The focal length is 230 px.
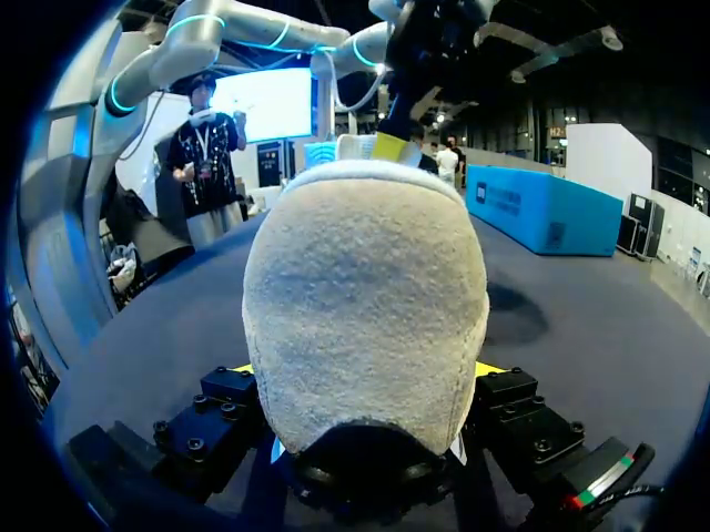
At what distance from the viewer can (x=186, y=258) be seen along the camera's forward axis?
34.0cm

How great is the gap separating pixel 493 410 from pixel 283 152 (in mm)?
4922

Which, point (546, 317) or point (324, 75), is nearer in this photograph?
point (546, 317)

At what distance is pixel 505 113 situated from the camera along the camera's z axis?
15.925 ft

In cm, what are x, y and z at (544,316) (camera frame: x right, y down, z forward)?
(17.3, 4.4, 18.2)

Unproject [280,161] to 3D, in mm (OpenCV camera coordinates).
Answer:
(-1796, -2219, 4030)

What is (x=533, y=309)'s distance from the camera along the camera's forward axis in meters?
0.195

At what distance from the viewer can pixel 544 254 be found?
33.0 cm

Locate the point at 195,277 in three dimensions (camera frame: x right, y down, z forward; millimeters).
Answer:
(-254, 7, 271)

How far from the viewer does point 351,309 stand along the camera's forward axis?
5.2 centimetres

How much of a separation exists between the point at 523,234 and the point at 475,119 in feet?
24.326

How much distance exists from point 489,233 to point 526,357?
352mm

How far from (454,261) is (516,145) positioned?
7.454 meters

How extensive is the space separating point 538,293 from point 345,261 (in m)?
0.266

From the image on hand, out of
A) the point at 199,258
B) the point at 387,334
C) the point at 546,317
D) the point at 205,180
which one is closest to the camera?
the point at 387,334

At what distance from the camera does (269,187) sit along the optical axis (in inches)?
153.68

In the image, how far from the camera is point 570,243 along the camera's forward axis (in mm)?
316

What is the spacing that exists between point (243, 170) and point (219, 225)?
3.321 metres

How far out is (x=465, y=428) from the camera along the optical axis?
0.075 meters

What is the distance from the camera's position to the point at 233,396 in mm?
66

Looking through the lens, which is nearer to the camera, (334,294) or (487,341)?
(334,294)

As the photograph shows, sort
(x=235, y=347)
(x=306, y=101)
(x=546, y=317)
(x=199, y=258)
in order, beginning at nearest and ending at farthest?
(x=235, y=347)
(x=546, y=317)
(x=199, y=258)
(x=306, y=101)

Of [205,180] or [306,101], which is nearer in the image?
[205,180]
